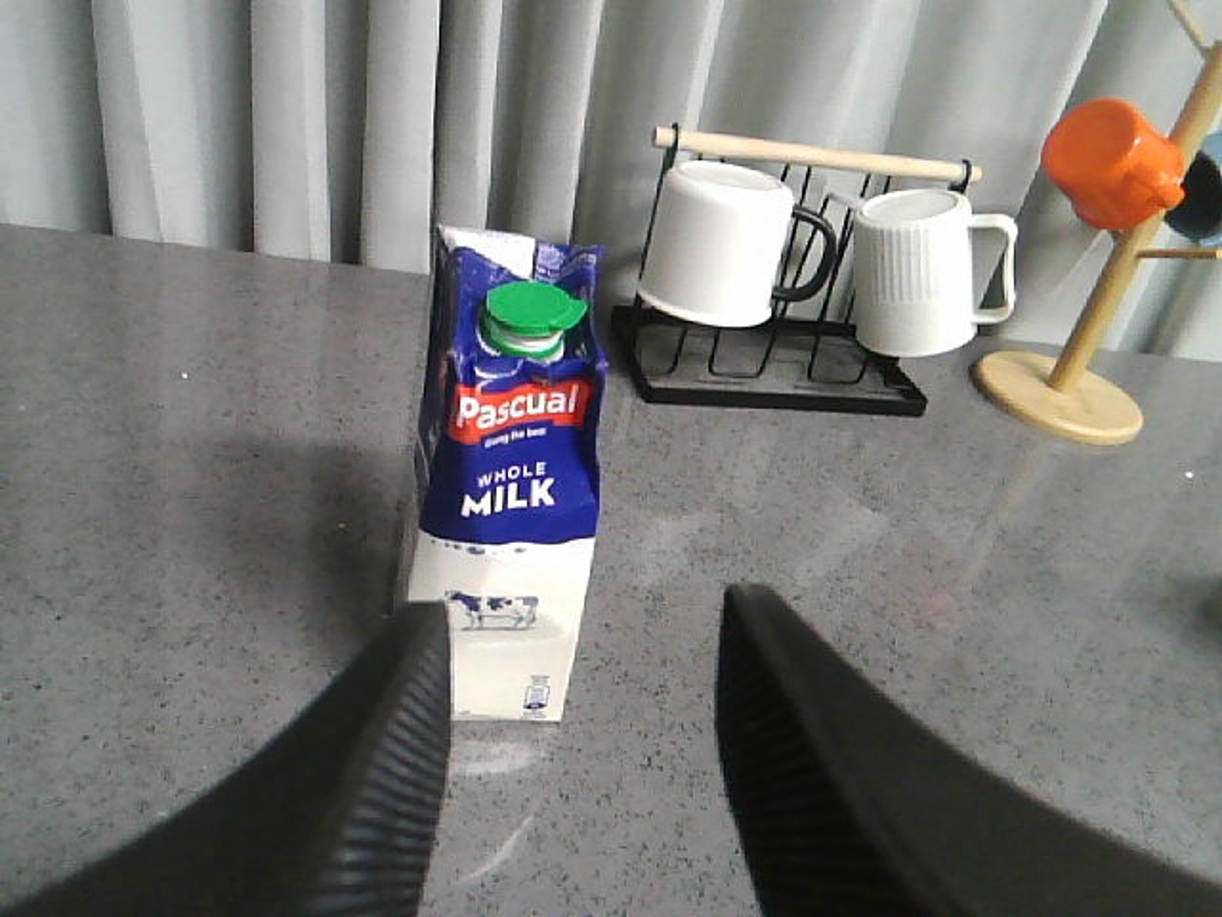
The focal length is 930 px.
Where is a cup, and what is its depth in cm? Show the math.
Location: (722, 214)
Edges: (724, 325), (759, 172)
Span in the image = √((759 − 724)² + (325 − 172)²) = 157 px
Real span ≈ 10.4 cm
Depth = focal length × real span ÷ span in the image = 930 × 10.4 ÷ 157 = 61.6 cm
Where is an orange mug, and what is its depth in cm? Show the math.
Location: (1104, 157)
Edges: (1075, 107), (1152, 214)
Span in the image = √((1152 − 1075)² + (214 − 107)²) = 132 px
Real span ≈ 9.1 cm
Depth = focal length × real span ÷ span in the image = 930 × 9.1 ÷ 132 = 64.1 cm
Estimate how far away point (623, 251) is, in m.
0.811
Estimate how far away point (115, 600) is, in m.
0.429
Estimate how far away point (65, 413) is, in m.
0.542
